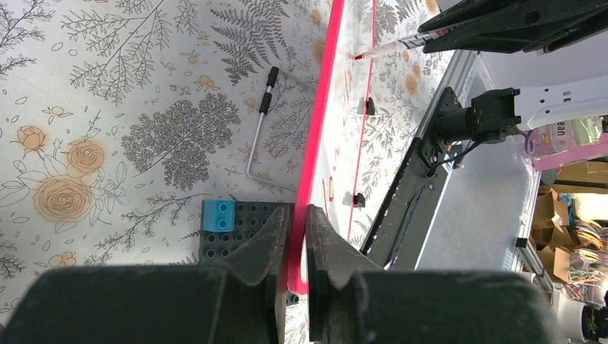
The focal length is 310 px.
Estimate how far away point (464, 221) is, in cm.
68.1
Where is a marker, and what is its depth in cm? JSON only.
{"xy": [416, 39], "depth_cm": 25.1}
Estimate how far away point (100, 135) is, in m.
0.281
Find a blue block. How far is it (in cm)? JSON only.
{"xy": [218, 209], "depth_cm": 31.6}
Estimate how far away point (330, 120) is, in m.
0.193
